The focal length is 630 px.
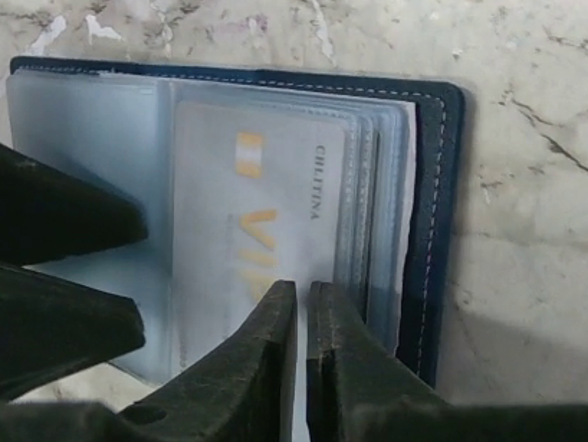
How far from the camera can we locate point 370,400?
0.257 feet

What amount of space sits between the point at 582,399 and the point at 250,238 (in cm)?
8.9

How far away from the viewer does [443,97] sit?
0.452ft

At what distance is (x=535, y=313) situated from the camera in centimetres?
13.5

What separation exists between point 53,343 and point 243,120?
7.2 centimetres

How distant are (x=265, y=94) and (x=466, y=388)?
8.9cm

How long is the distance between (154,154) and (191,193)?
0.017 m

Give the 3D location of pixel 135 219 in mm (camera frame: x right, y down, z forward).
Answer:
(-47, 0, 190)

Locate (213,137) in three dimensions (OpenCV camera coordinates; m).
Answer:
(-0.021, -0.023, 0.170)

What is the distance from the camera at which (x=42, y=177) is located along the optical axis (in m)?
0.178

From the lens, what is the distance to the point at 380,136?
14.4 centimetres

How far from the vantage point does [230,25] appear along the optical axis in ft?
0.569

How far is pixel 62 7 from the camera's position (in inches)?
8.49

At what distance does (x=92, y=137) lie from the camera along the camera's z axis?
19.9 cm

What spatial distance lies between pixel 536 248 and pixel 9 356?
12.4cm

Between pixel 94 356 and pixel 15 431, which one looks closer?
pixel 15 431

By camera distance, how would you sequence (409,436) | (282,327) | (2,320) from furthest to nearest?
(2,320) > (282,327) > (409,436)

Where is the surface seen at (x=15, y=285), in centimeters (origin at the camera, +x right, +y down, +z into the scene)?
(-6.3, 1.5, 14.4)

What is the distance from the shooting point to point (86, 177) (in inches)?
8.02

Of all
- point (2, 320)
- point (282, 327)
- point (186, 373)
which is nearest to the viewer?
point (186, 373)

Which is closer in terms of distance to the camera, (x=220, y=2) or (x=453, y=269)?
(x=453, y=269)

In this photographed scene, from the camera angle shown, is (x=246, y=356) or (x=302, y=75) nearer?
(x=246, y=356)
